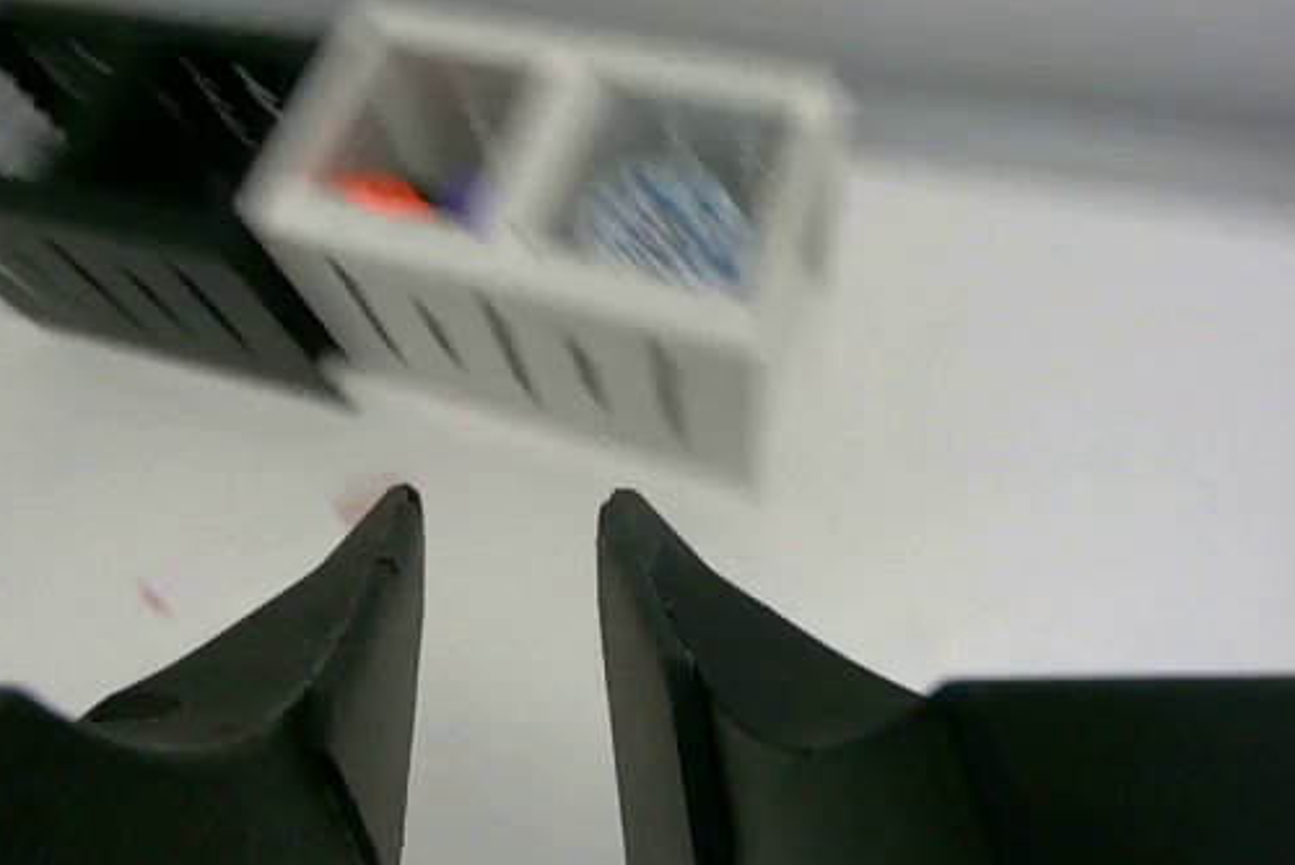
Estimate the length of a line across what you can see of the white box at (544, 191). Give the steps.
Physical span: about 15.7 cm
Endpoints: (482, 401), (591, 35)
Span in pixels = sqrt((591 - 482)^2 + (401 - 35)^2) = 382 px
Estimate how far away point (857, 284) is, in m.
0.452
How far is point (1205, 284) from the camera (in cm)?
42.4
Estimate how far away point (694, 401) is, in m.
0.365
